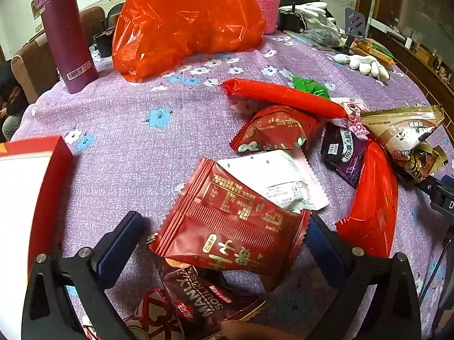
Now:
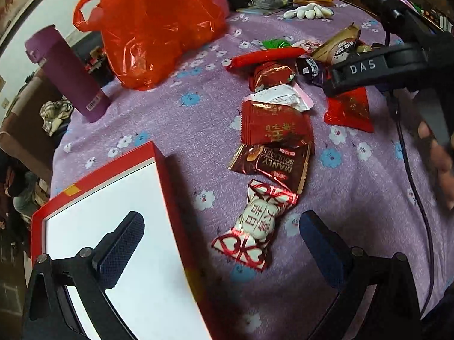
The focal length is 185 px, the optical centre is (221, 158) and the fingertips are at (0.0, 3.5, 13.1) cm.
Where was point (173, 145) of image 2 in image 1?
[102, 175]
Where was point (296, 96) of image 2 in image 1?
[302, 185]
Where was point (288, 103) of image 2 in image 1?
[287, 201]
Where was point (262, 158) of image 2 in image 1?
[179, 275]
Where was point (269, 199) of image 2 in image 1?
[154, 335]
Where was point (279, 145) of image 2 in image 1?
[214, 278]
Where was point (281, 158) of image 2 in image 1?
[206, 294]
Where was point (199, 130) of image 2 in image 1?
[138, 171]
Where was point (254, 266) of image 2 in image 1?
out of view
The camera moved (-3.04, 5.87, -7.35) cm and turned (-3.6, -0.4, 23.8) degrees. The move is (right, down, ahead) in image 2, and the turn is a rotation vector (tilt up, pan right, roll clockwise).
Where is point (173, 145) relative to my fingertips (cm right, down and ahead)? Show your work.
Same point in image 1: (102, 175)
Lens distortion: too large to triangulate
Estimated depth ~ 20.7 cm
Right of the camera = (x - centre x) * depth / focal length = (173 - 221) * 20.7 / 185 = -5.4 cm
Down from the camera = (y - centre y) * depth / focal length = (145 - 158) * 20.7 / 185 = -1.5 cm
Offset = (right, down, depth) - fingertips = (-5.4, -1.5, 20.7) - (0.0, 3.5, 13.1) = (-5.4, -5.0, 7.6) cm
If I closed now, would that point be between the fingertips? no
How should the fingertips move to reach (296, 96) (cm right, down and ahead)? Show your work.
Same point in image 1: (302, 185)
Lens distortion: too large to triangulate
Estimated depth ~ 17.7 cm
Right of the camera ~ 7.9 cm
Down from the camera ~ -6.6 cm
Offset = (right, down, depth) - fingertips = (7.9, -6.6, 17.7) - (0.0, 3.5, 13.1) = (7.9, -10.1, 4.6) cm
If I closed now, would that point be between the fingertips? no
